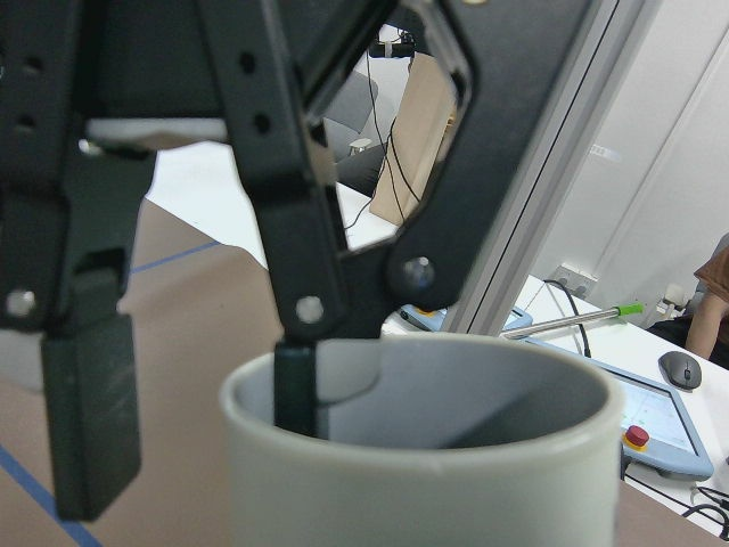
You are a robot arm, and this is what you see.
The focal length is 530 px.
Quick one: point 257,31 or point 643,258, which is farther out from the camera?
Answer:
point 643,258
Quick one: point 255,377 or point 62,292, which is farther out from the camera?
Answer:
point 255,377
Depth reading at point 660,508 in millimeters?
Answer:
557
What distance separates point 410,84 from the camera in millimeters?
Answer:
1201
What is the depth value of point 538,454 in millimeters?
Answer:
90
How far is it from point 257,31 over to point 660,508 in millimeters?
Answer:
643
